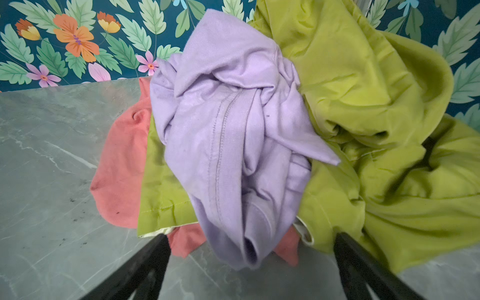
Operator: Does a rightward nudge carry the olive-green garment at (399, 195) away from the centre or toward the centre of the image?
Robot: away from the centre
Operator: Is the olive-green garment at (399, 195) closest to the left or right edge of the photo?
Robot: right
